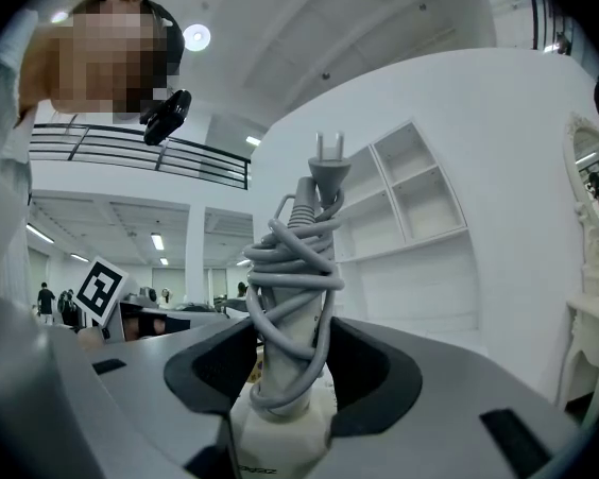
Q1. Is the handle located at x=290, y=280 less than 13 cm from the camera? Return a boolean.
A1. true

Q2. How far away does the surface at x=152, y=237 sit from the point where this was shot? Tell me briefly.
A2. The camera depth at the surface at x=152, y=237 is 231.5 cm.

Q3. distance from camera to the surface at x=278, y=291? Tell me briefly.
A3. The surface at x=278, y=291 sits 9.4 cm from the camera.

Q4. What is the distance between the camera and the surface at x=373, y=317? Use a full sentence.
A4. In this image, the depth of the surface at x=373, y=317 is roughly 96.8 cm.

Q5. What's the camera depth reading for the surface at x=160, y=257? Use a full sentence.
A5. The picture puts the surface at x=160, y=257 at a depth of 407.8 cm.

